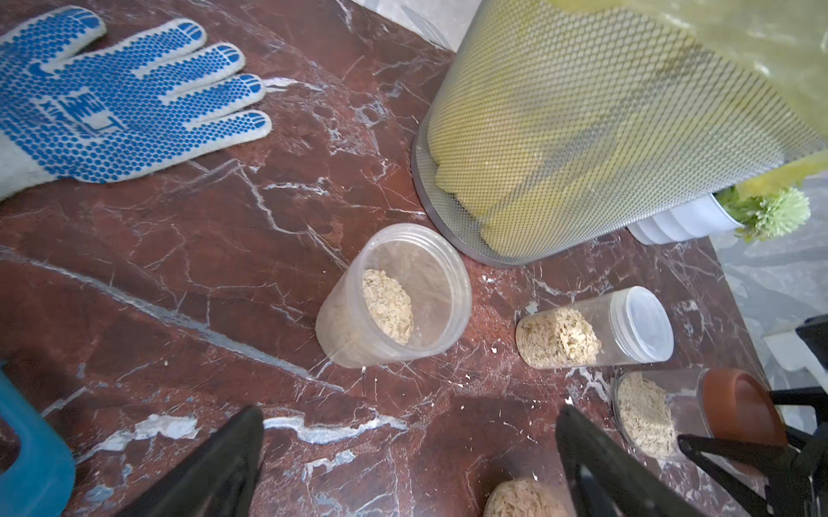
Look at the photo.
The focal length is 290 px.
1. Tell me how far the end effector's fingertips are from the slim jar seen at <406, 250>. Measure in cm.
8.3
